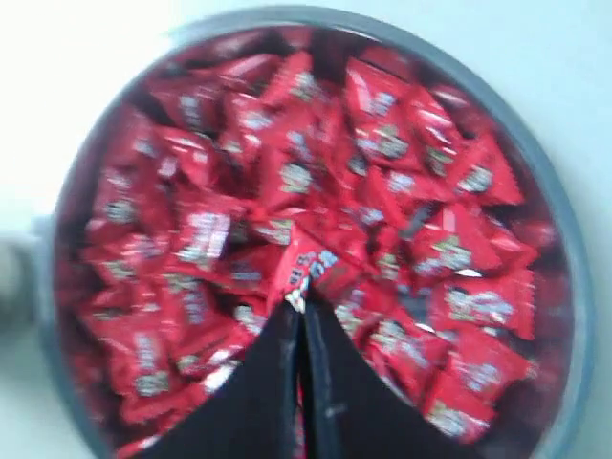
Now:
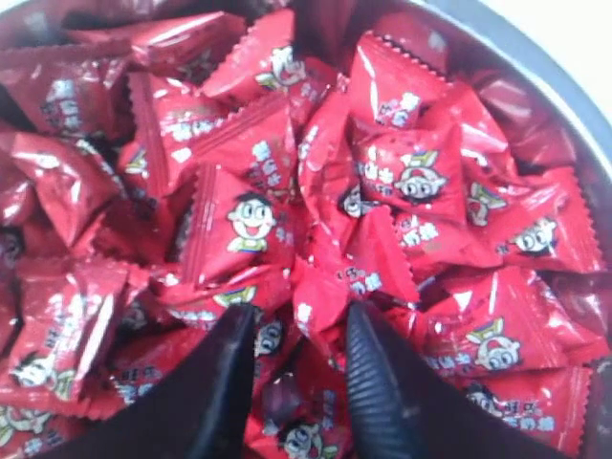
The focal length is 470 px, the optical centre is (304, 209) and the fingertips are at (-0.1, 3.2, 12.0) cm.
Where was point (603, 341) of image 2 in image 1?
[535, 251]
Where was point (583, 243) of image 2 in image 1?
[507, 184]
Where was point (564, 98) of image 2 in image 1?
[480, 91]
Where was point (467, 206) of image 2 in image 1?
[427, 162]
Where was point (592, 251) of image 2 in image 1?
[513, 188]
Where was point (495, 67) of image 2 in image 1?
[436, 74]
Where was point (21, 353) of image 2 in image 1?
[179, 244]
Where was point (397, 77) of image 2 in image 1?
[378, 85]
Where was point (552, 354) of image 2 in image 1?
[494, 259]
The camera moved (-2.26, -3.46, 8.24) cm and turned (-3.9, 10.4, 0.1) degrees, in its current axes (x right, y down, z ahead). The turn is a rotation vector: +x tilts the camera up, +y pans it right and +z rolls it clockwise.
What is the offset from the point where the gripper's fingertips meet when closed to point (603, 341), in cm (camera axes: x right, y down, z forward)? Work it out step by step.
Match in image 1: (535, 251)
Lens distortion: small
Corrected for the turn = (535, 251) rotated by (3.9, -10.4, -0.1) degrees = (436, 217)
Disparity in x = 436 - 603 = -167 px
Pixels from centre = 436 - 304 = 132 px
Depth = (focal length * move right - pixels from centre * move ahead) / disparity = (470 * (-2.26) - 132 * 8.24) / (-167) = (-1062.2 - 1087.68) / (-167) = -2149.88 / (-167) = 12.9 cm
Right of the camera = (x - centre x) * depth / focal length = (603 - 304) * 12.9 / 470 = 8.2 cm
Down from the camera = (y - centre y) * depth / focal length = (341 - 209) * 12.9 / 470 = 3.6 cm
Offset = (right, down, depth) - fingertips = (8.2, 3.6, 12.9) - (-0.1, 3.2, 12.0) = (8.3, 0.4, 0.9) cm
Would closing now pinch that exact spot? no
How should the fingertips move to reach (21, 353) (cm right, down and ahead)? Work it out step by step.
Match in image 1: (179, 244)
Lens distortion: small
Corrected for the turn = (179, 244) rotated by (3.9, -10.4, -0.1) degrees = (82, 213)
Disparity in y = 213 - 353 = -140 px
Pixels from centre = 213 - 209 = 4 px
Depth = (focal length * move down - pixels from centre * move ahead) / disparity = (470 * (-3.46) - 4 * 8.24) / (-140) = (-1626.2 - 32.96) / (-140) = -1659.16 / (-140) = 11.9 cm
Right of the camera = (x - centre x) * depth / focal length = (21 - 304) * 11.9 / 470 = -7.2 cm
Down from the camera = (y - centre y) * depth / focal length = (353 - 209) * 11.9 / 470 = 3.6 cm
Offset = (right, down, depth) - fingertips = (-7.2, 3.6, 11.9) - (-0.1, 3.2, 12.0) = (-7.1, 0.4, -0.1) cm
Would closing now pinch that exact spot? no
